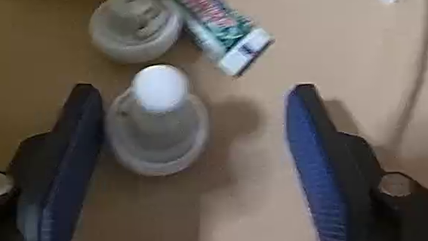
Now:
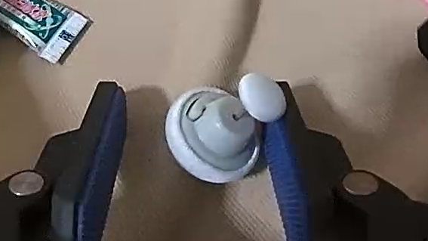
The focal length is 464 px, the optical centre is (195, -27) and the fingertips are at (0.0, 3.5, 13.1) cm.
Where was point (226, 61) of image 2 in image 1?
[401, 114]
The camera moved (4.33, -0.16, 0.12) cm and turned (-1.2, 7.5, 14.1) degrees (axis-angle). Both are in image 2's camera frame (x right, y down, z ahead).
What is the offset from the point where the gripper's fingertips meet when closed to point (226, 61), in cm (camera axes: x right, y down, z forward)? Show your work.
In image 1: (401, 114)
Lens distortion: too large to triangulate
Estimated depth ≈ 13.5 cm
Right of the camera = (x - centre x) × depth / focal length = (226 - 195) × 13.5 / 464 = 0.9 cm
Down from the camera = (y - centre y) × depth / focal length = (61 - (-27)) × 13.5 / 464 = 2.6 cm
Offset = (right, down, depth) - fingertips = (0.9, 2.6, 13.5) - (0.0, 3.5, 13.1) = (0.9, -0.9, 0.4) cm
Is that point where the fingertips would close? maybe
